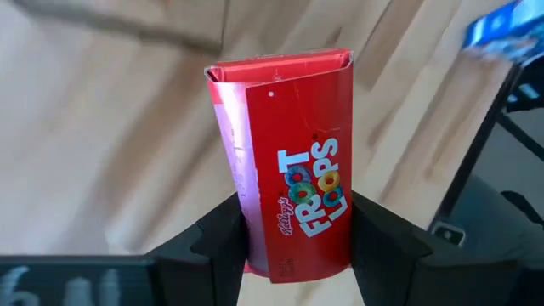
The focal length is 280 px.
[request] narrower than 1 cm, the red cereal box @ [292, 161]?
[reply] No.
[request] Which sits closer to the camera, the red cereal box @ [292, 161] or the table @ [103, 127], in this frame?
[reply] the red cereal box
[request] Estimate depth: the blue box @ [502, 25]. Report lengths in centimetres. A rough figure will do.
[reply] Approximately 36 cm.
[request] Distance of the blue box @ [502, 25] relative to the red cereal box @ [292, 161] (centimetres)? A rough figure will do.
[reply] 45 cm or so.
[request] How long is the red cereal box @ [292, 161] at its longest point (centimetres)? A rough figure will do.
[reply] About 7 cm, I think.
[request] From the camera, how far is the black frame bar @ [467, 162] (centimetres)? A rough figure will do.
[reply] About 41 cm from the camera.
